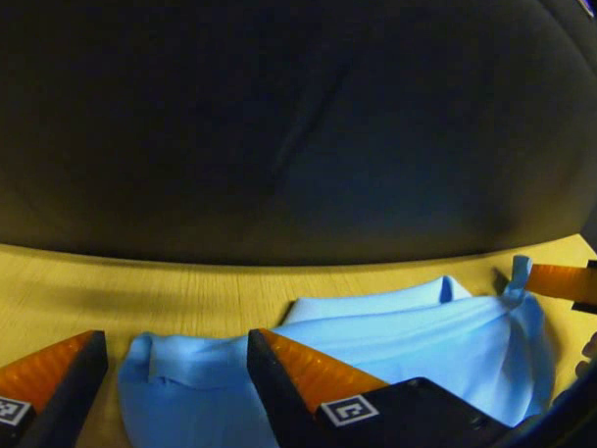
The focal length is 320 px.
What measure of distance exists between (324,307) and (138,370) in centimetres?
13.5

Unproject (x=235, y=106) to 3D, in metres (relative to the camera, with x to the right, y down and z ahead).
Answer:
(-0.022, -0.052, 0.113)

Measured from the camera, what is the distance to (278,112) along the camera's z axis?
0.120 meters

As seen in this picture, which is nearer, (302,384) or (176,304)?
(302,384)

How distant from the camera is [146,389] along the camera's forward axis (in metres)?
0.141

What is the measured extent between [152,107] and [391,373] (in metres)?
0.227

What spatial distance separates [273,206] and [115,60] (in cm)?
12.0

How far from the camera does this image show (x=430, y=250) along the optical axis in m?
0.280

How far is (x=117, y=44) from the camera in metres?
0.076

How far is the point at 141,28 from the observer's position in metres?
0.074

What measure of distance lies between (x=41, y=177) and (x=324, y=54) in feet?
0.506

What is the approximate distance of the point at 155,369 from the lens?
5.97 inches

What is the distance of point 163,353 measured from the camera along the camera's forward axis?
0.526 ft

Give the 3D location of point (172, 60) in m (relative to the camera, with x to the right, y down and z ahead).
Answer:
(-0.039, -0.065, 0.088)

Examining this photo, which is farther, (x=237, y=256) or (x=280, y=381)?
(x=237, y=256)

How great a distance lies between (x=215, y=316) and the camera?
0.200 metres

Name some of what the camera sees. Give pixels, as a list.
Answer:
- light blue shirt [435, 334]

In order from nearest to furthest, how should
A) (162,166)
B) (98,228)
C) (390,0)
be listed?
(390,0) < (162,166) < (98,228)
